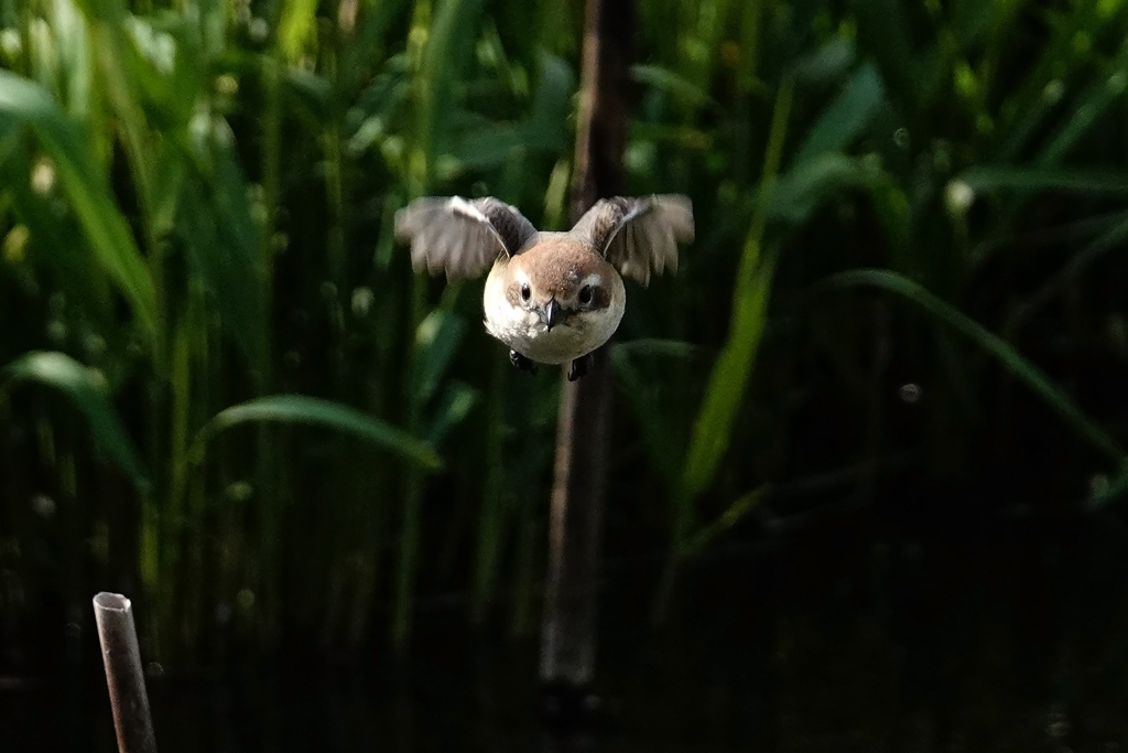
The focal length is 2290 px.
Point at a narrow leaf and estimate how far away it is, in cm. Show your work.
Position in the image: (318, 418)
Edges: (217, 413), (433, 450)
Span in the image = sqrt((433 - 217)**2 + (450 - 413)**2) = 219 px
Real span ~ 15.5 cm
Depth = focal length * real span / span in the image = 2290 * 15.5 / 219 = 162.1 cm
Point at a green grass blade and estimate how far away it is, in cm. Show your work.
Position in the image: (739, 330)
Edges: (685, 533), (790, 79)
Span in the image = sqrt((790 - 685)**2 + (533 - 79)**2) = 466 px
Real span ~ 33.3 cm
Depth = focal length * real span / span in the image = 2290 * 33.3 / 466 = 163.6 cm
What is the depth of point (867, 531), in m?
2.26
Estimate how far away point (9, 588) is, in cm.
192.5
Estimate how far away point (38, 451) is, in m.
1.93
